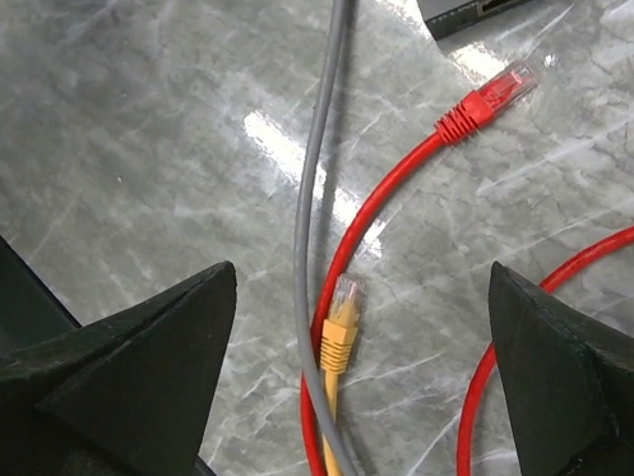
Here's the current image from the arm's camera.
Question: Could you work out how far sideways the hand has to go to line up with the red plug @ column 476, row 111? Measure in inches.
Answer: From here, 1.7in right.

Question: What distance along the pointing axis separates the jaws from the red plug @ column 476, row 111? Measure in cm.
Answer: 7.8cm.

